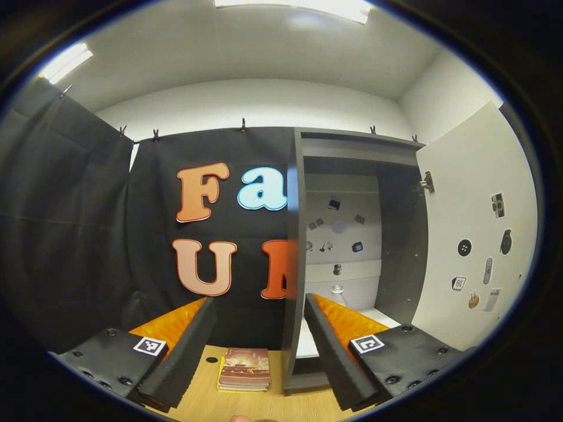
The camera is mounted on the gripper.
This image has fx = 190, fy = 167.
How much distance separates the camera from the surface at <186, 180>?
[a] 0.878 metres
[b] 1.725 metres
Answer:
[a]
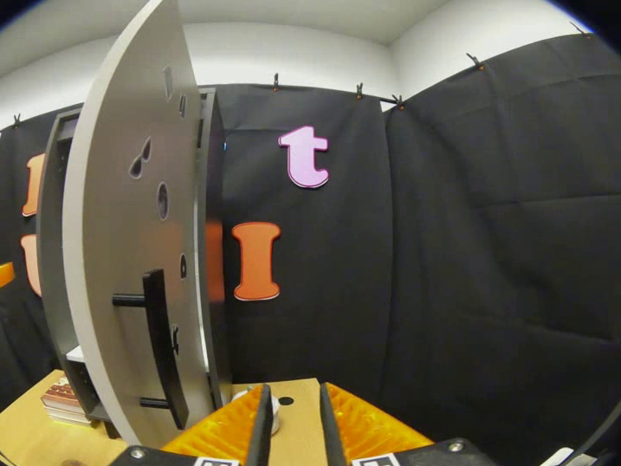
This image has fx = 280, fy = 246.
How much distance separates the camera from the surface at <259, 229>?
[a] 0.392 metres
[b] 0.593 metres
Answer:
[a]
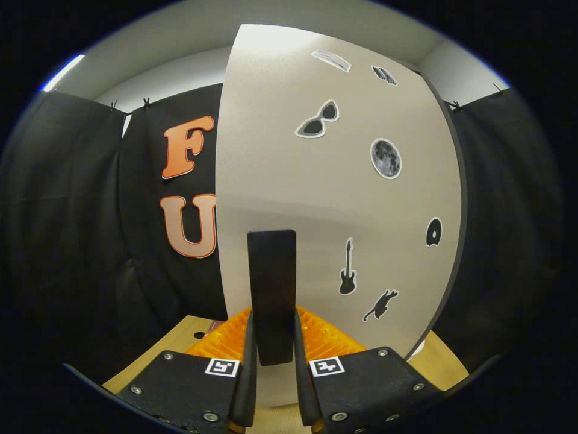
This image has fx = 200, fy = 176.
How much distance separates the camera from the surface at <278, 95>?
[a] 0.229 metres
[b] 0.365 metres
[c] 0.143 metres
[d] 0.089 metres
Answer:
[c]
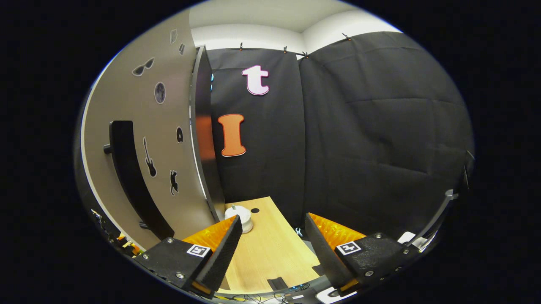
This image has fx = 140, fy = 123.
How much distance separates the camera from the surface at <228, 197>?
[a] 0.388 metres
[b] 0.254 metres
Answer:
[a]
